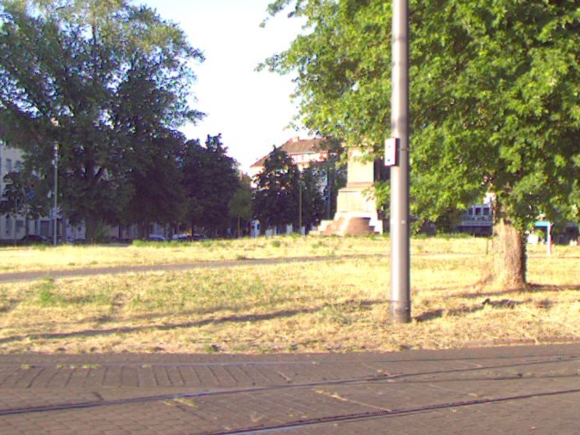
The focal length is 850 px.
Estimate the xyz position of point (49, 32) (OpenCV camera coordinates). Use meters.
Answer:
(-15.87, -11.74, 55.09)

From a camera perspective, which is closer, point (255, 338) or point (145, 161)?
point (255, 338)

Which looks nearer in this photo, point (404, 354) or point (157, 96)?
point (404, 354)

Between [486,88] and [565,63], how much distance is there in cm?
137

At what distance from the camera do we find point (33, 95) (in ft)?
190

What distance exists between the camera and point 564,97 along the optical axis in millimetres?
12911

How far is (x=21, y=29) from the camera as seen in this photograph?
5557 centimetres

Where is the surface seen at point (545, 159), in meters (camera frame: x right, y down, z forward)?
(4.59, -1.00, 15.58)

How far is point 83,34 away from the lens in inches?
2416

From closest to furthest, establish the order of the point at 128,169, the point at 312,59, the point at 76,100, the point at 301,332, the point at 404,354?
the point at 404,354 → the point at 301,332 → the point at 312,59 → the point at 76,100 → the point at 128,169

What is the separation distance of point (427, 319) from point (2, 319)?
5958 millimetres

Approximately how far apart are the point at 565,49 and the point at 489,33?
1.72 m

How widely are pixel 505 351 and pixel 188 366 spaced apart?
4.24 metres

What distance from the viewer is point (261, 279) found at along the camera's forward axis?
55.6 feet

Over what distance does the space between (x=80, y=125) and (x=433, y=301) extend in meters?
47.6

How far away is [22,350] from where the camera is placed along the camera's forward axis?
31.1 ft

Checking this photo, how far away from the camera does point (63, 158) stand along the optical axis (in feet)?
194

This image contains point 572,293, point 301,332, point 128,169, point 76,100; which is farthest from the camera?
point 128,169

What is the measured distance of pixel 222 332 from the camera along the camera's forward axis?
10588 millimetres

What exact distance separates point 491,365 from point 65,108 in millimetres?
51844

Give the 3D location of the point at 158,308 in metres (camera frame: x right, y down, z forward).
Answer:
(-2.01, 1.33, 12.79)

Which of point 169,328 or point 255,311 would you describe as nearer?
point 169,328

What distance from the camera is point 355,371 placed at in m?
8.74
